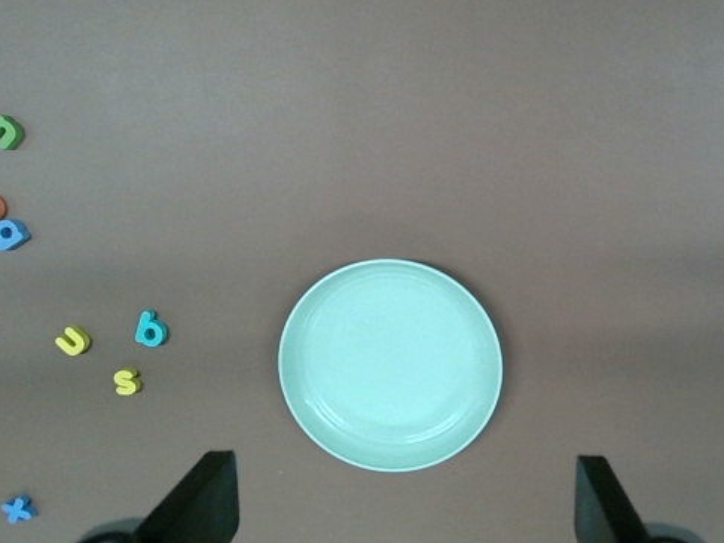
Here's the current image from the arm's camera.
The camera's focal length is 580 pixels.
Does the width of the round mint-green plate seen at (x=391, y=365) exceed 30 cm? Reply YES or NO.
NO
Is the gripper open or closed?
It is open
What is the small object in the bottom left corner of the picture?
It is a small blue piece shaped like an x or a plus sign.
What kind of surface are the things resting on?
A plain grey-brown surface
